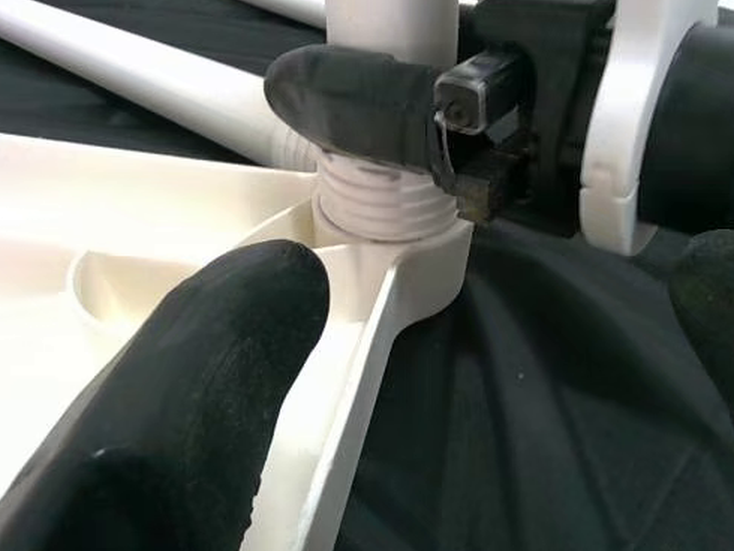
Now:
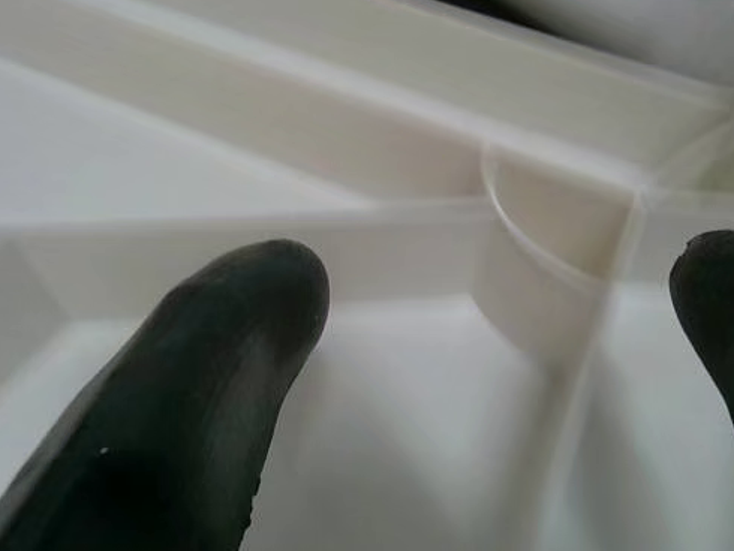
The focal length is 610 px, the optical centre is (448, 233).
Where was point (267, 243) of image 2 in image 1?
out of view
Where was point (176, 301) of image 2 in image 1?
on the gripper
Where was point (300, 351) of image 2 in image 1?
on the gripper
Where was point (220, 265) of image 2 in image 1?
on the gripper
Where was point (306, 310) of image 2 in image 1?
on the gripper
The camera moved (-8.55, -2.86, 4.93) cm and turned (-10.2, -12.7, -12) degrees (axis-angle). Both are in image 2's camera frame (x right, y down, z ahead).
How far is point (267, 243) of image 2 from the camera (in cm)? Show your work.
Same point in image 1: out of view, so can't triangulate
Estimated depth ≈ 9.7 cm
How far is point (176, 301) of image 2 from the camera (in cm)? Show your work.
Same point in image 1: it moves with the camera, so can't triangulate
Estimated depth ≈ 7.3 cm
